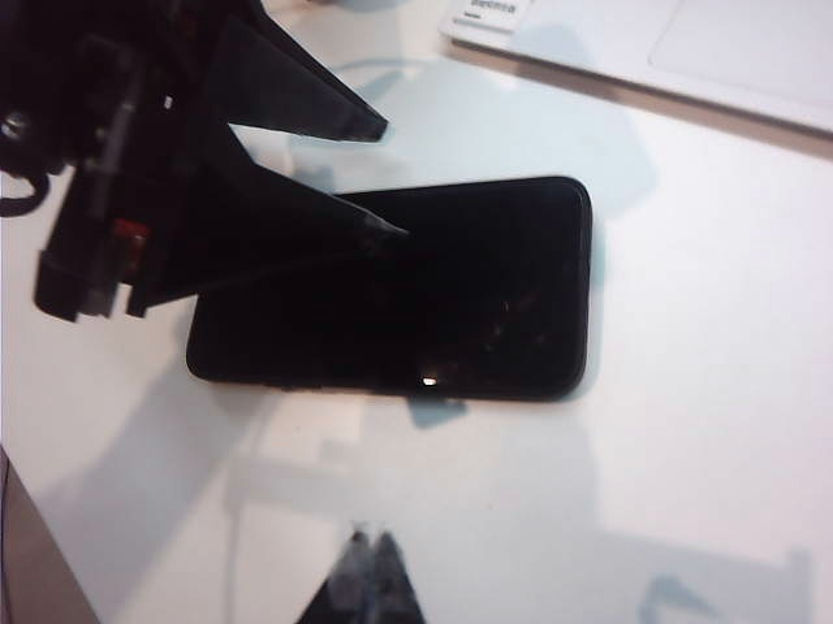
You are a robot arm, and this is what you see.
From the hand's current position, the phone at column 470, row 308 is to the right.
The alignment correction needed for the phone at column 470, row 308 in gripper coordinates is 2.3 cm right and 2.7 cm down.
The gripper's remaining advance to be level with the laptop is 15.2 cm.
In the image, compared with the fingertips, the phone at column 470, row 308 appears higher.
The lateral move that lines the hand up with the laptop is 11.6 cm right.
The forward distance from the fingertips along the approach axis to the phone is 11.6 cm.
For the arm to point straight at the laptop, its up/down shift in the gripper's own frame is 5.0 cm up.
